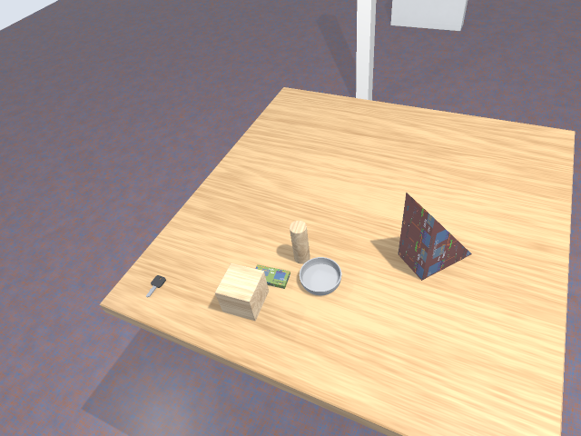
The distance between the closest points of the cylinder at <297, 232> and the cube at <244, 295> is 7 cm.
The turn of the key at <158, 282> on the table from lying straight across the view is 65 degrees.
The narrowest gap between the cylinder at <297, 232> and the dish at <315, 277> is 1 cm.
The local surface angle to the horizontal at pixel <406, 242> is 90 degrees.
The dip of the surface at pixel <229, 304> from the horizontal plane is 90 degrees.
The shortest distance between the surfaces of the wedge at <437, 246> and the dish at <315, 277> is 11 cm.
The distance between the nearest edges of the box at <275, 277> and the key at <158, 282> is 16 cm.
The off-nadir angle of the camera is 44 degrees.
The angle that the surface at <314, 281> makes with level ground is 0 degrees.
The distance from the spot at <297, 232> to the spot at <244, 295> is 13 cm.
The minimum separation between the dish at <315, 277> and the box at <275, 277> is 2 cm.
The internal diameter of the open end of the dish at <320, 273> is 7 cm.
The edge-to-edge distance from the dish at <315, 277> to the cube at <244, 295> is 5 cm.
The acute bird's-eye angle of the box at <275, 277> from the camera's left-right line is 18 degrees.
